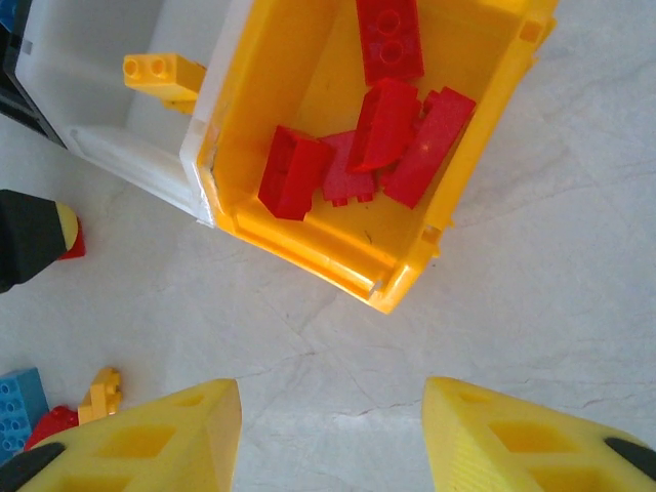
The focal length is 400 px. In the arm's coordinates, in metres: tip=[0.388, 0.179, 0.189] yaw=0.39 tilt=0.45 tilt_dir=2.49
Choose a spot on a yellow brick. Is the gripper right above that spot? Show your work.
Yellow brick: at (164, 74)
Spot straight below the gripper: (383, 296)
Offset right in the image ≈ -0.106 m
Offset up in the image ≈ 0.115 m
Image right, in the arm's axes = (cos(yaw), sin(yaw)) = (cos(0.39), sin(0.39)) = (0.925, 0.380)
Image up, in the arm's axes = (-sin(yaw), cos(yaw)) = (-0.380, 0.925)
Move = offset right × image right + offset up × image up = -0.106 × (0.925, 0.380) + 0.115 × (-0.380, 0.925) = (-0.142, 0.066) m
Target = tip + move = (0.388, 0.179) + (-0.142, 0.066) = (0.246, 0.245) m
Distance to move = √((-0.142)² + 0.066²) = 0.157 m
Lined up (within 0.02 m)? 0.157 ≥ 0.02, so no
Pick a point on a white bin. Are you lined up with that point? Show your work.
White bin: at (103, 41)
Spot straight below the gripper: (383, 296)
Offset right in the image ≈ -0.177 m
Offset up in the image ≈ 0.156 m
Image right, in the arm's axes = (cos(yaw), sin(yaw)) = (cos(0.39), sin(0.39)) = (0.925, 0.380)
Image up, in the arm's axes = (-sin(yaw), cos(yaw)) = (-0.380, 0.925)
Move = offset right × image right + offset up × image up = -0.177 × (0.925, 0.380) + 0.156 × (-0.380, 0.925) = (-0.223, 0.077) m
Target = tip + move = (0.388, 0.179) + (-0.223, 0.077) = (0.165, 0.256) m
Distance to move = √((-0.223)² + 0.077²) = 0.236 m
Lined up (within 0.02 m)? 0.236 ≥ 0.02, so no
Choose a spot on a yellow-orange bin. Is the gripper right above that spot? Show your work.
Yellow-orange bin: at (308, 246)
Spot straight below the gripper: (383, 296)
Offset right in the image ≈ -0.044 m
Offset up in the image ≈ 0.025 m
Image right, in the arm's axes = (cos(yaw), sin(yaw)) = (cos(0.39), sin(0.39)) = (0.925, 0.380)
Image up, in the arm's axes = (-sin(yaw), cos(yaw)) = (-0.380, 0.925)
Move = offset right × image right + offset up × image up = -0.044 × (0.925, 0.380) + 0.025 × (-0.380, 0.925) = (-0.050, 0.006) m
Target = tip + move = (0.388, 0.179) + (-0.050, 0.006) = (0.338, 0.185) m
Distance to move = √((-0.050)² + 0.006²) = 0.050 m
Lined up (within 0.02 m)? 0.050 ≥ 0.02, so no
